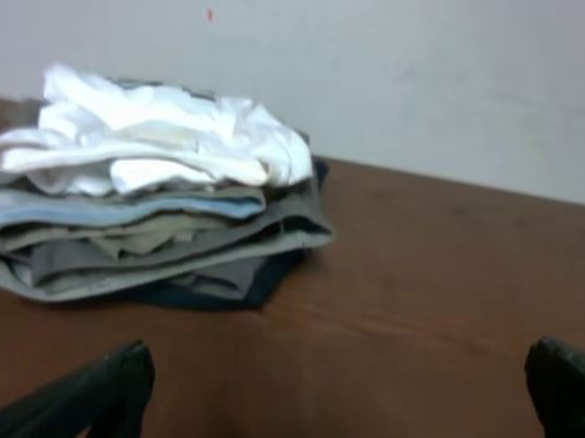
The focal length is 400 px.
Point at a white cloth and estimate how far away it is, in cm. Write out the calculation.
Position in the image: (121, 140)
Opposite edges: (38, 127), (311, 167)
Apparent span = √((311 - 38)² + (167 - 127)²) = 276 px
Actual span ≈ 21.3 cm
Depth = focal length × actual span / apparent span = 400 × 21.3 / 276 = 30.9 cm
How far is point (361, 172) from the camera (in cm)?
59.6
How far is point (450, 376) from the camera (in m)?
0.304
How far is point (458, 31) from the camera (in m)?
0.521
